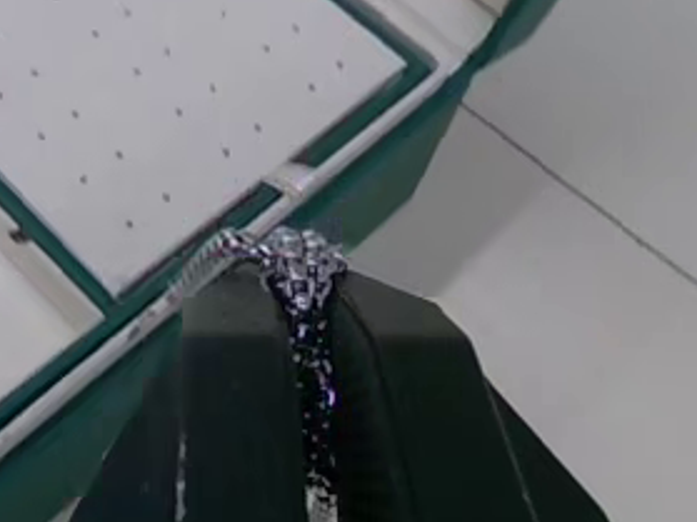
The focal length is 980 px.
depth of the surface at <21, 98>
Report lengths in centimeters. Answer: 20.6 centimeters.
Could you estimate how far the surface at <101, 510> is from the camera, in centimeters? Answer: It's about 6.7 centimeters away.
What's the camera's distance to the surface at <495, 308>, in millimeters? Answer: I'd say 278 millimeters.
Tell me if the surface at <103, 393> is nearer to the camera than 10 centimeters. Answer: No.
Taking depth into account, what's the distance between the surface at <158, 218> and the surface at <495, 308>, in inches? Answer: Straight line: 4.5 inches.
